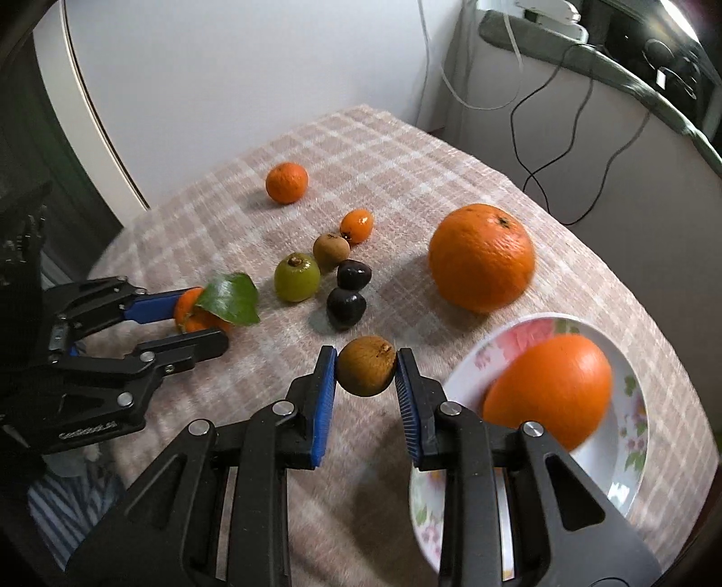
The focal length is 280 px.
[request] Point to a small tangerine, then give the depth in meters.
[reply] (x=286, y=181), 0.227 m
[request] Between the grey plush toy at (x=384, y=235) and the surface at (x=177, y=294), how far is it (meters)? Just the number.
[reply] Not visible.
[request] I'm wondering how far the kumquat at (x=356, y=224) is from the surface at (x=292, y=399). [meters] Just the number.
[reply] 0.150
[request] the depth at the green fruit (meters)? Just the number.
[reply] 0.177
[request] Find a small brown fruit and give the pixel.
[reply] (x=367, y=366)
